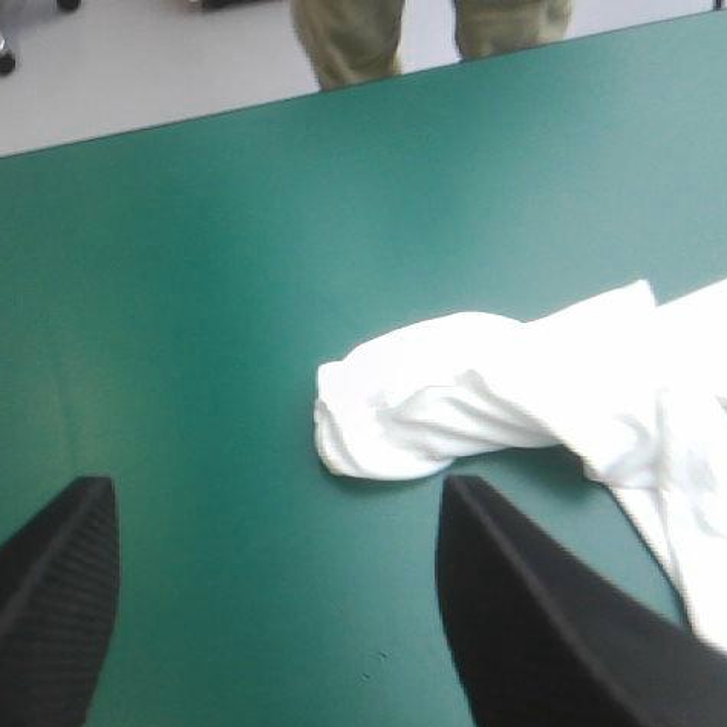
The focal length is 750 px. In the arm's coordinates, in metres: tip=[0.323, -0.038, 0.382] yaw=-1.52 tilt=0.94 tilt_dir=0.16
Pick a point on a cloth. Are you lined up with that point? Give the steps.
Cloth: at (654, 391)
Going straight down, the gripper lands at: (384, 719)
Gap right in the picture ≈ 0.167 m
Gap up in the picture ≈ 0.158 m
Picture right, in the arm's axes = (cos(yaw), sin(yaw)) = (cos(-1.52), sin(-1.52)) = (0.051, -0.999)
Picture up, in the arm's axes = (-sin(yaw), cos(yaw)) = (0.999, 0.051)
Move = gap right × picture right + gap up × picture up = 0.167 × (0.051, -0.999) + 0.158 × (0.999, 0.051) = (0.166, -0.159) m
Target = tip + move = (0.323, -0.038) + (0.166, -0.159) = (0.489, -0.197) m
Distance to move = √(0.166² + (-0.159)²) = 0.230 m
Lined up (within 0.02 m)? 0.230 ≥ 0.02, so no
